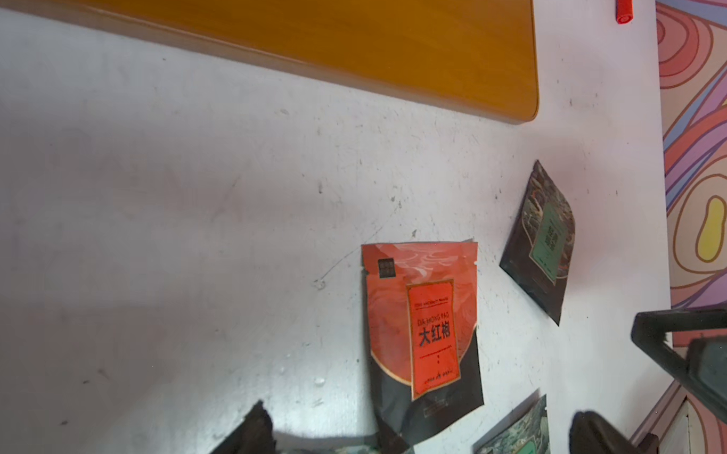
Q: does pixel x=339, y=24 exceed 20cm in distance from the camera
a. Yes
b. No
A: b
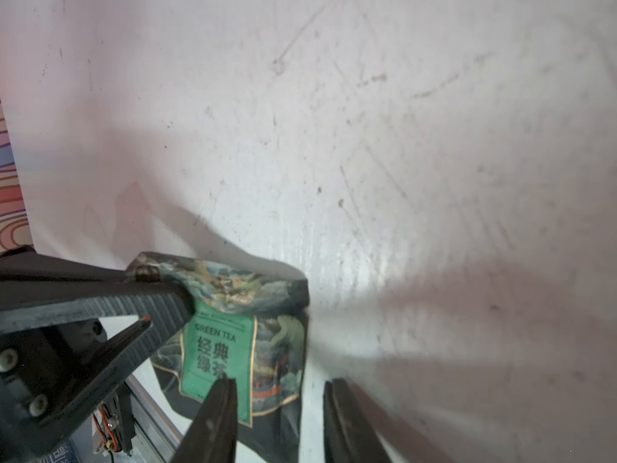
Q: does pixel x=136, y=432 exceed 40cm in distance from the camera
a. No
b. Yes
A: a
